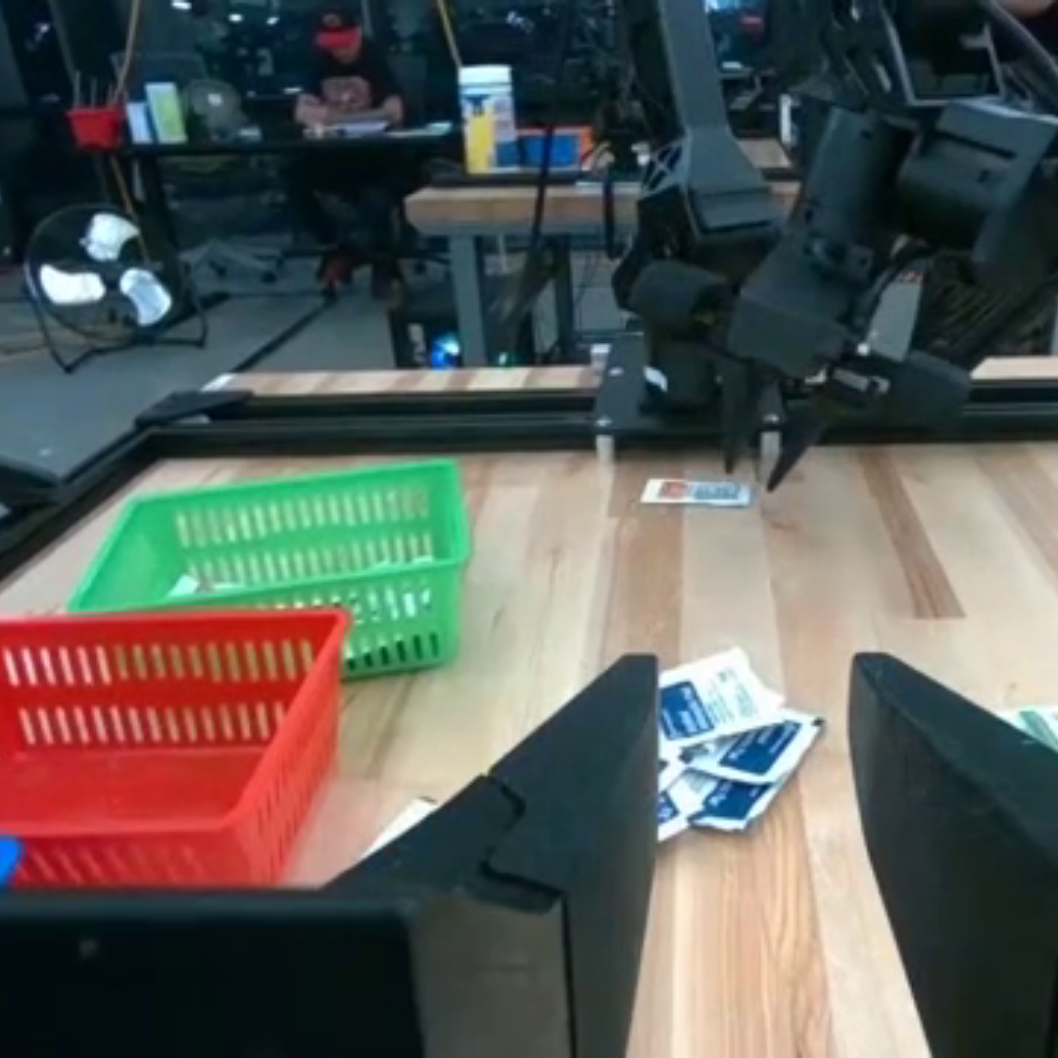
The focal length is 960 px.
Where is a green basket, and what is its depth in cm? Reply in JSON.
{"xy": [351, 539], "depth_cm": 48.0}
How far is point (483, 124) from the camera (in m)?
1.98
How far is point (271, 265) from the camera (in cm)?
412.4
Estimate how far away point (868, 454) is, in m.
0.62
